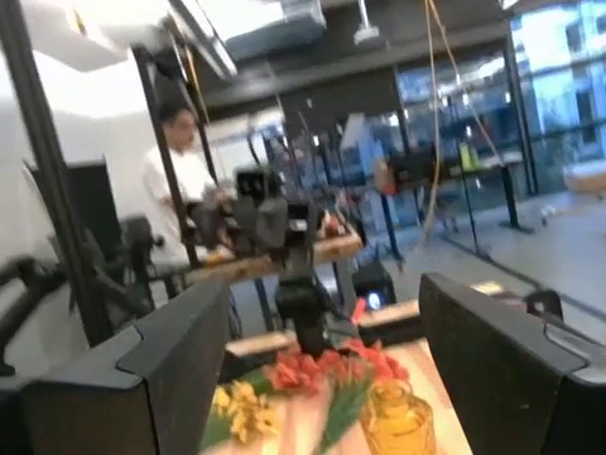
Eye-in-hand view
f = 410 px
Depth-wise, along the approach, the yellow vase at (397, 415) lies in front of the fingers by 8 inches.
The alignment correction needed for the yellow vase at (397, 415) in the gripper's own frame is 3 inches right and 10 inches down.
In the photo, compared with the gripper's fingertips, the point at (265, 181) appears higher.
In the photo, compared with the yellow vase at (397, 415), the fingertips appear higher.
